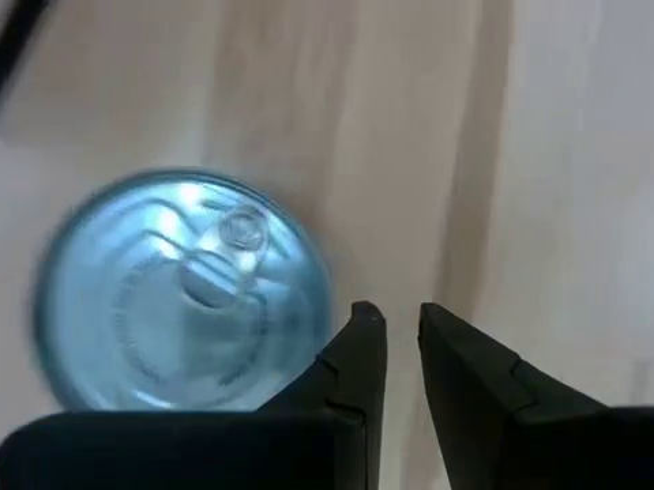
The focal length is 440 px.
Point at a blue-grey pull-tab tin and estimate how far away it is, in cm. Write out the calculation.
Position in the image: (183, 294)
Endpoints: (34, 289), (329, 289)
Apparent size = 329 - 34 = 295 px
True size: about 9.6 cm
Depth = focal length * true size / apparent size = 440 * 9.6 / 295 = 14.3 cm
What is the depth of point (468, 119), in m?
0.154
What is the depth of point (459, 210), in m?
0.154
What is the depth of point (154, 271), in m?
0.140
